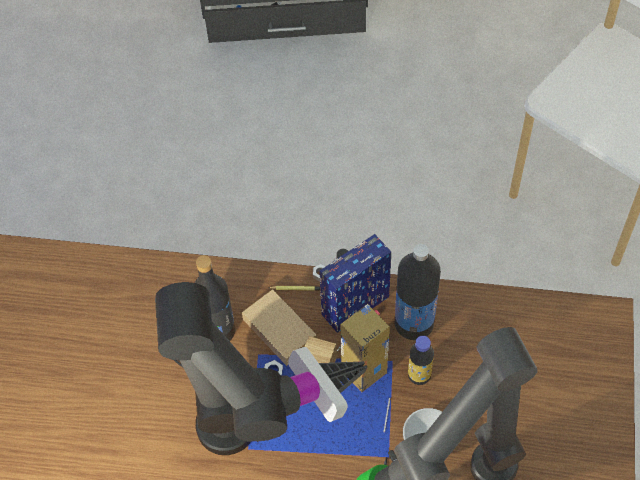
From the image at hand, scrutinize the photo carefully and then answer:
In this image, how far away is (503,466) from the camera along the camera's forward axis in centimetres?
228.2

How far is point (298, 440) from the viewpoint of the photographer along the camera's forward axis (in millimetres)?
2443

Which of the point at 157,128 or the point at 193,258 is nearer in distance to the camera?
the point at 193,258

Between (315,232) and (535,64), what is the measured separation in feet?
3.252

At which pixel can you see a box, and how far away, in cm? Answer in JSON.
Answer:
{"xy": [277, 325], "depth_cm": 254.6}

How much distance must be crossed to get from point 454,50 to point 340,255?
64.25 inches

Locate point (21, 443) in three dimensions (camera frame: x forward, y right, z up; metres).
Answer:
(2.455, -0.630, -0.430)

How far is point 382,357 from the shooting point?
242.9 centimetres

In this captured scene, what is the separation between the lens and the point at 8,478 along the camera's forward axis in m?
2.416

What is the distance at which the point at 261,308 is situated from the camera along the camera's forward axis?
2.569 m

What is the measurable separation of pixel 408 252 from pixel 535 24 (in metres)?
1.028

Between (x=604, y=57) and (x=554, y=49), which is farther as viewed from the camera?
(x=554, y=49)

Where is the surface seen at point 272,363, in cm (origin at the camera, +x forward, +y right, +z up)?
(251.6, -10.3, -26.7)

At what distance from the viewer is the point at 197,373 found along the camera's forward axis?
2138 millimetres

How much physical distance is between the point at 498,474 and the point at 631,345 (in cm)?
44.1

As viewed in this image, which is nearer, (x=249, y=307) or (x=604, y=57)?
(x=249, y=307)

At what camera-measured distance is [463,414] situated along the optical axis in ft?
6.424

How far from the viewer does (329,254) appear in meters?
3.558
